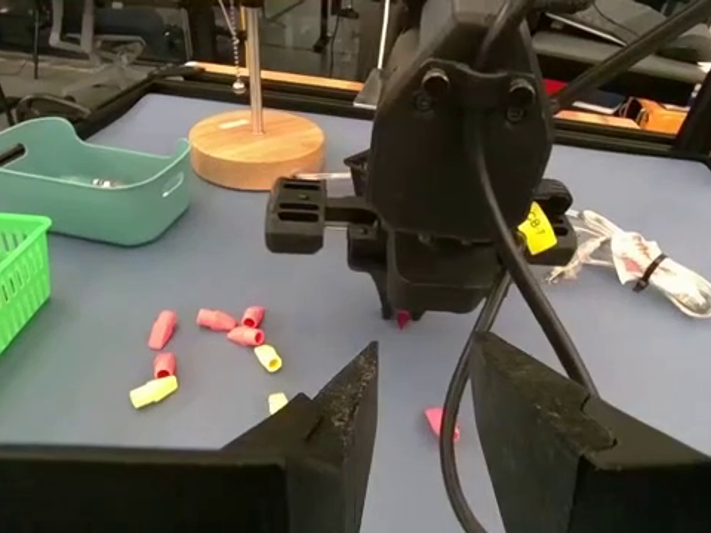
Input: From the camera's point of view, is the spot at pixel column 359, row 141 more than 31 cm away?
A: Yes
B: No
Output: A
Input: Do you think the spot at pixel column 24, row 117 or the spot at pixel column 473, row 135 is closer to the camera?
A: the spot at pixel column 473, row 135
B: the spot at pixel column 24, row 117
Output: A
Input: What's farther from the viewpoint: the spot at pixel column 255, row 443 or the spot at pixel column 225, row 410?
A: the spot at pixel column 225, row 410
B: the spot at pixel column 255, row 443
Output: A
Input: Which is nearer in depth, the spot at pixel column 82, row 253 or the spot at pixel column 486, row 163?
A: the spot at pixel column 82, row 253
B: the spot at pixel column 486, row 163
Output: B
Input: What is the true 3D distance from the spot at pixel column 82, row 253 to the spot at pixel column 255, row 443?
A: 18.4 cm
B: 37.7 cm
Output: B
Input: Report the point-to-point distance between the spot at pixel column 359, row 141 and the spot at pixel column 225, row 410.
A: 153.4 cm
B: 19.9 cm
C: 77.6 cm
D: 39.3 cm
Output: D
